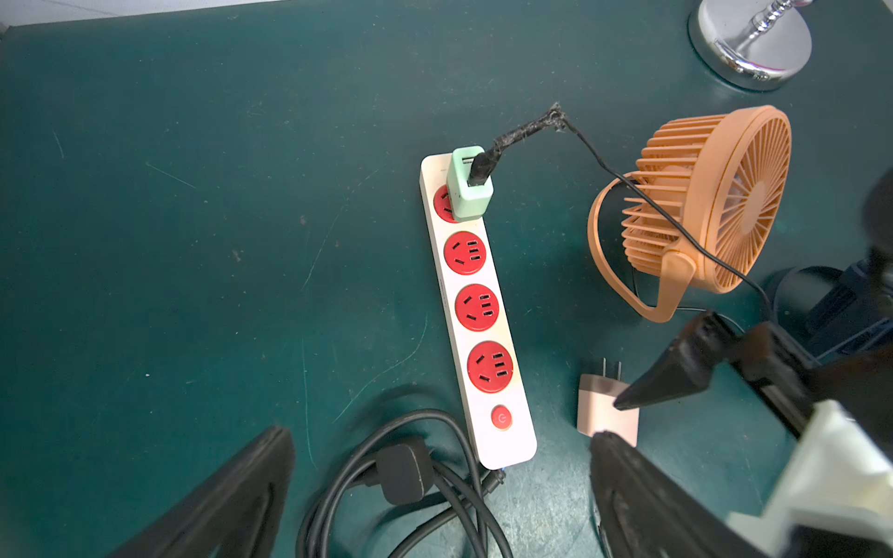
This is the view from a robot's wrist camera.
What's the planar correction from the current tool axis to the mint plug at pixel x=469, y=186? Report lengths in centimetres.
2.0 cm right, 3.6 cm up.
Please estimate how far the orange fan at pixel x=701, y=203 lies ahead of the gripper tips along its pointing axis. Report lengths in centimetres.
14.1 cm.
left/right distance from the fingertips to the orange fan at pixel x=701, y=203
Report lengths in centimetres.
17.2 cm right.
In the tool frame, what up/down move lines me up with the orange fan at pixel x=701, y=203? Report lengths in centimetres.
3.2 cm up.
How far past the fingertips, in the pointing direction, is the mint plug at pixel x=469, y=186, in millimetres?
169 mm.
